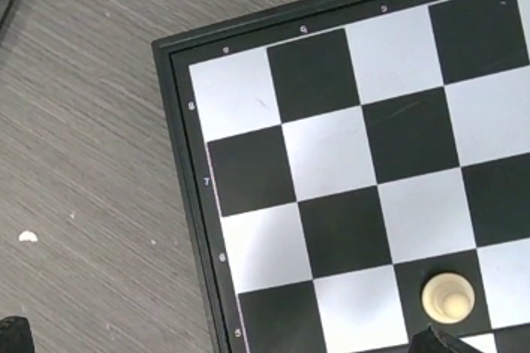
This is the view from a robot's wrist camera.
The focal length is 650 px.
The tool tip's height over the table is 16.7 cm.
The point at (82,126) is 0.0 cm above the table.
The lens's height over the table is 31.3 cm.
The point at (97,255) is 0.0 cm above the table.
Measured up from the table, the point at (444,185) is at 2.2 cm.
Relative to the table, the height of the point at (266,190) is 2.1 cm.
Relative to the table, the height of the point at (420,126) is 2.1 cm.
